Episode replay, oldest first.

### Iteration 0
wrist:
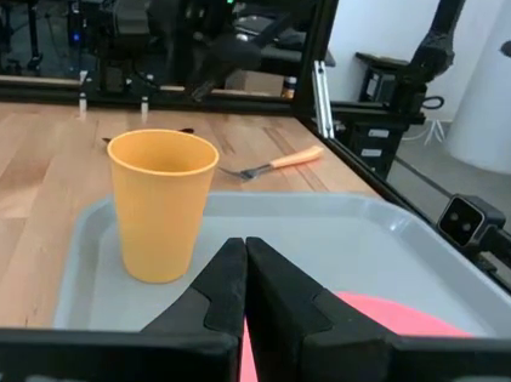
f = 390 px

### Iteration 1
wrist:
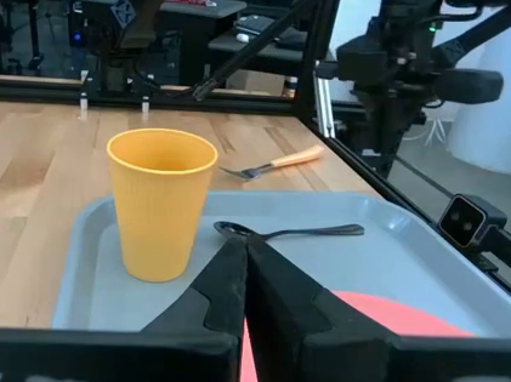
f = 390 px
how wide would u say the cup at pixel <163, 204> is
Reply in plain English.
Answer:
Just about 6.5 centimeters.
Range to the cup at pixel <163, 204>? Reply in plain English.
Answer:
It's about 27.6 centimeters away.
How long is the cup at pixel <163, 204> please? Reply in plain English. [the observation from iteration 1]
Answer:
Probably 12.3 centimeters.
